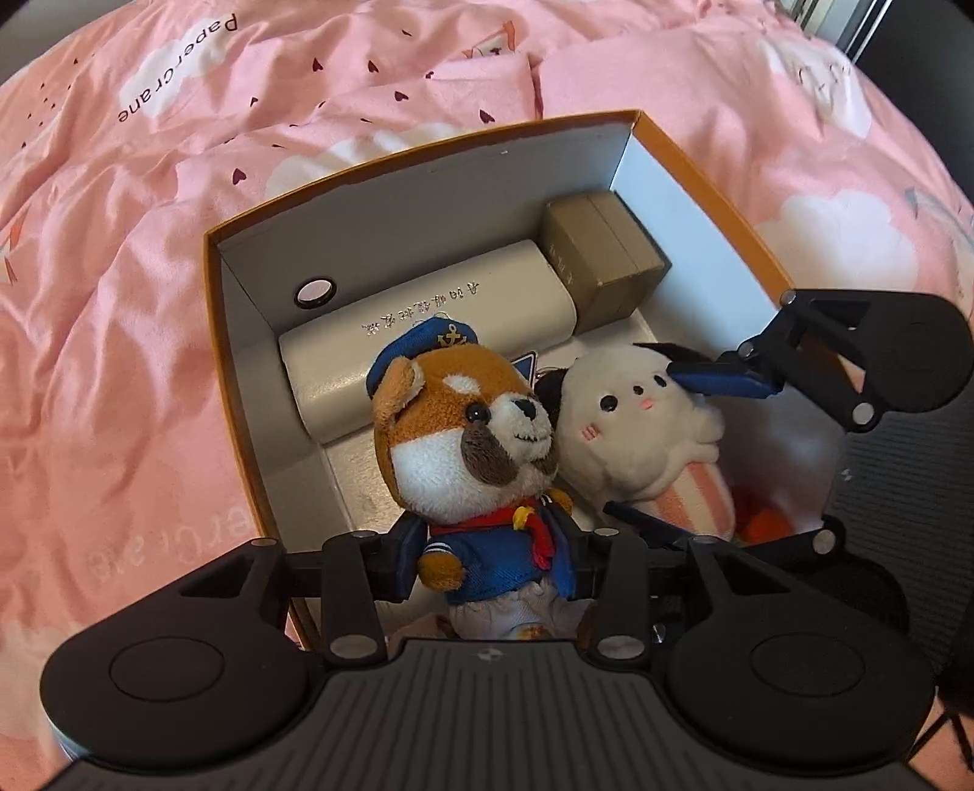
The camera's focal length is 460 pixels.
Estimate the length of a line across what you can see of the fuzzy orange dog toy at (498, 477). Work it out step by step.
Real size ≈ 5.2 cm
Opposite edges: (398, 502), (556, 463)
Size in the image = √((556 − 398)² + (502 − 463)²) = 163 px
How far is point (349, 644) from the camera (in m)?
0.06
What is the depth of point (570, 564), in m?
0.10
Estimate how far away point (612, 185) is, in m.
0.23
